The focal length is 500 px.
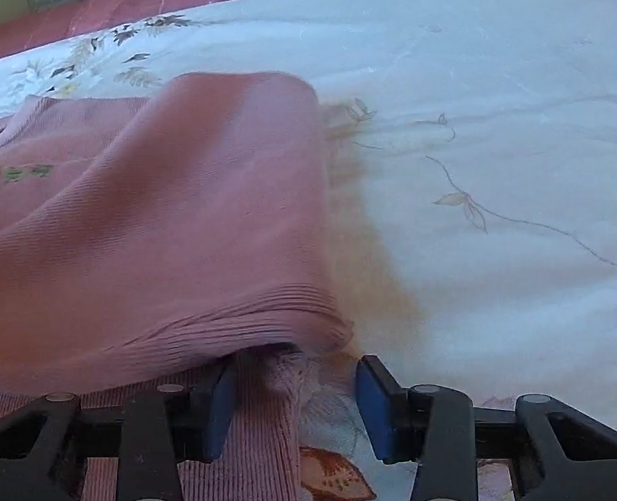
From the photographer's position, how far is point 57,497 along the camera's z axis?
0.055 metres

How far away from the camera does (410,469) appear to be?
0.463 ft

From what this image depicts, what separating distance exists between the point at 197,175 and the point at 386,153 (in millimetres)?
104

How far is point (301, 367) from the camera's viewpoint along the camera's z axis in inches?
5.81

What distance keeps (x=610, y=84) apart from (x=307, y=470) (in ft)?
1.065

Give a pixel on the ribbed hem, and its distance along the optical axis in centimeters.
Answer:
[257, 454], 14.1 centimeters

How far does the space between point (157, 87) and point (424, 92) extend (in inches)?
7.05

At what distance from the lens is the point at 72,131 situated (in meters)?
0.284

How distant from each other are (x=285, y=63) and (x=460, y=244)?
195 mm

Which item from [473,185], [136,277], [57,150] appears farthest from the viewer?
[57,150]

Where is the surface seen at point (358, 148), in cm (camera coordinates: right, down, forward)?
(2.6, -5.3, 25.4)

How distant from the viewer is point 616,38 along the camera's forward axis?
35.7 centimetres

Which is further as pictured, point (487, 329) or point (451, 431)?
point (487, 329)

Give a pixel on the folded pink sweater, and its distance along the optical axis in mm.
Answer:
(96,240), 170 mm

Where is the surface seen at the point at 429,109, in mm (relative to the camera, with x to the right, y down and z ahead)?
(70, -81, 277)

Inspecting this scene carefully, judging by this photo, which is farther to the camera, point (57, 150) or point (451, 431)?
point (57, 150)

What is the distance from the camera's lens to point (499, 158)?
24.2cm

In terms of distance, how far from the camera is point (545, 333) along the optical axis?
16.9 cm

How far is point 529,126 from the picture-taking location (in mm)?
261
